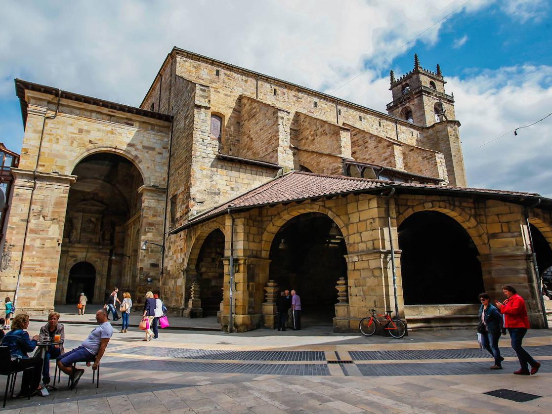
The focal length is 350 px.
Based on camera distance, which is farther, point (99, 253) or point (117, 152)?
point (99, 253)

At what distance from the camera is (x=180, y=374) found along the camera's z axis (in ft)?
17.3

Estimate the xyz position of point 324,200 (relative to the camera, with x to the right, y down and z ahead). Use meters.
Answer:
(1.47, -0.19, 10.60)

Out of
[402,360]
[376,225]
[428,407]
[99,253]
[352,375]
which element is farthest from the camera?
[99,253]

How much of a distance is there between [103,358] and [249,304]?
16.6 ft

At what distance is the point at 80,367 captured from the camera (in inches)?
249

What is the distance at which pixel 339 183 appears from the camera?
35.4 feet

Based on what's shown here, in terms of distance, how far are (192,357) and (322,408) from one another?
391 cm

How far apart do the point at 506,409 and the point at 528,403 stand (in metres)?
0.37

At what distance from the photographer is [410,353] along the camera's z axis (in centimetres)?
659

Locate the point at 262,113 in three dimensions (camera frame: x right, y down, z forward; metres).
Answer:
(-0.81, -5.47, 20.26)

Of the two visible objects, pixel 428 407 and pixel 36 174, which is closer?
pixel 428 407

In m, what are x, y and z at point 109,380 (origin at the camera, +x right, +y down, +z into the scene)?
(-2.41, 2.51, 5.00)

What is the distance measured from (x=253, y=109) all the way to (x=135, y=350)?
16.5m

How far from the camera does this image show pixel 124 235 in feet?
88.0

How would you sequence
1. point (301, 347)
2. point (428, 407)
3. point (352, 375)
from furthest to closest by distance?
point (301, 347)
point (352, 375)
point (428, 407)

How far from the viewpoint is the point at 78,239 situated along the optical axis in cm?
2517

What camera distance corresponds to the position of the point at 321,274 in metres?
17.9

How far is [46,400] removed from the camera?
4054 mm

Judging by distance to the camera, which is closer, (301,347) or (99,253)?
(301,347)

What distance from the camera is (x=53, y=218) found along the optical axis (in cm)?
1612

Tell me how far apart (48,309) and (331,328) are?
40.9 ft

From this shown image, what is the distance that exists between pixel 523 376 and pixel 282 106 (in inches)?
891
